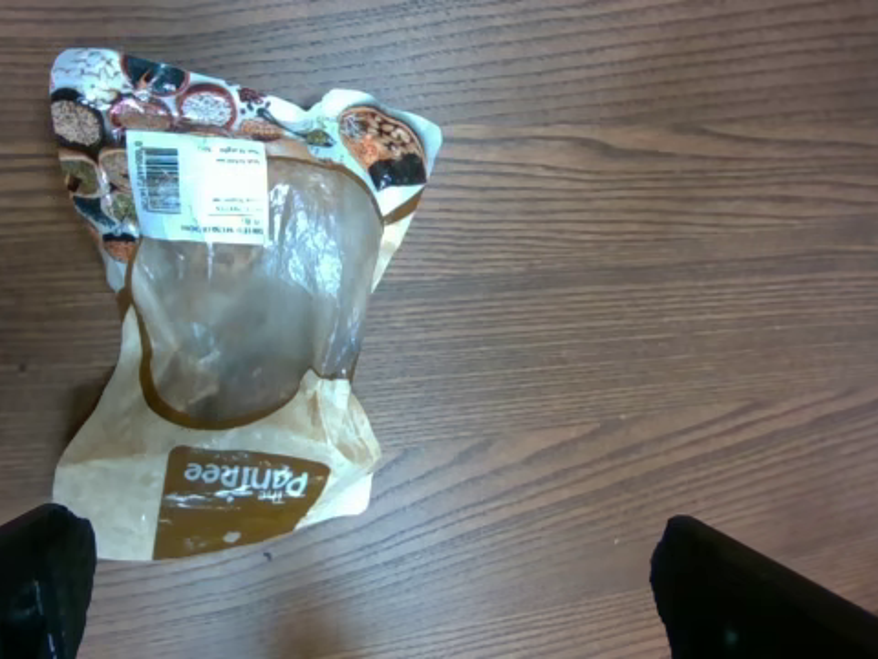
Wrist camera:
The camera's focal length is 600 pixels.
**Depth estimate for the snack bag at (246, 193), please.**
~21.9 centimeters

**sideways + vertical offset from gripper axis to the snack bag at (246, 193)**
4.5 centimeters left; 2.2 centimeters up

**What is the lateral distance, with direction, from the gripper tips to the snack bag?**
4.5 centimeters left

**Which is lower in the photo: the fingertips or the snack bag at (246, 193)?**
the fingertips

